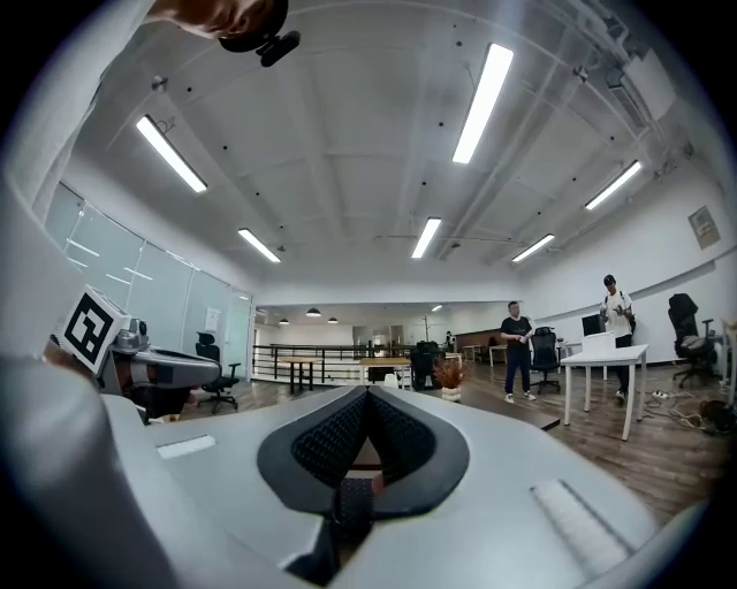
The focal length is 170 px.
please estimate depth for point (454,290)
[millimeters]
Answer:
4353
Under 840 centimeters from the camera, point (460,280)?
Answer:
yes
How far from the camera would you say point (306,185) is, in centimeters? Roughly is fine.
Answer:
263
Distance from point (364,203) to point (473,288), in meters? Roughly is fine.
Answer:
3.58
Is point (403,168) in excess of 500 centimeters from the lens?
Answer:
no
